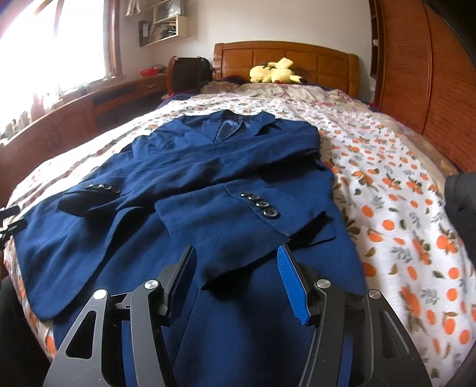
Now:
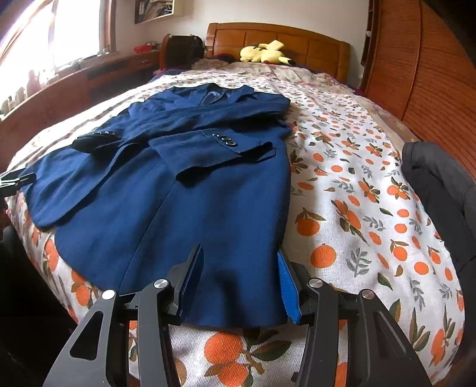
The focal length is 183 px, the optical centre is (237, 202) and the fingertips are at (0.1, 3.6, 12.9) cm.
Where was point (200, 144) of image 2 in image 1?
[227, 216]
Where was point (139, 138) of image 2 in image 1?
[142, 198]
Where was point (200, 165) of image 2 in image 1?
[237, 265]
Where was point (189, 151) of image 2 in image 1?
[215, 234]
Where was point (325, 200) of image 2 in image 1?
[392, 293]
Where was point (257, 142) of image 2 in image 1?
[307, 212]
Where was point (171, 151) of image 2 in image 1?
[187, 233]
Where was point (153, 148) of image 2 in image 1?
[160, 219]
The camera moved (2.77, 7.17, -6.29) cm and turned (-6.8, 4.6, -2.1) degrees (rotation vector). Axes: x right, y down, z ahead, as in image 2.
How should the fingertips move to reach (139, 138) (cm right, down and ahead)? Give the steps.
In image 1: (142, 198)
Lens distortion: too large to triangulate
Depth: about 25.3 cm
Right of the camera: about -16.0 cm
Down from the camera: about -10.4 cm
Offset = (right, down, depth) - fingertips = (-16.0, -10.4, 25.3) - (0.1, 3.6, 12.9) = (-16.1, -14.0, 12.4) cm
Between the fingers? no
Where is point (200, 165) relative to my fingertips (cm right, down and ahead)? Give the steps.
In image 1: (237, 265)
Lens distortion: small
Without the rotation = (237, 265) rotated by (6.8, -4.6, 2.1) degrees = (221, 241)
Shift in y = 241 - 165 = 76 px
Pixels from centre = 241 - 202 = 39 px
Depth = (focal length * move down - pixels from centre * move ahead) / shift = (183 * 7.17 - 39 * (-6.29)) / 76 = (1312.11 - (-245.31)) / 76 = 1557.42 / 76 = 20.5 cm
Right of the camera: about -4.2 cm
Down from the camera: about -4.3 cm
Offset = (right, down, depth) - fingertips = (-4.2, -4.3, 20.5) - (0.1, 3.6, 12.9) = (-4.3, -7.9, 7.6) cm
Between the fingers? no
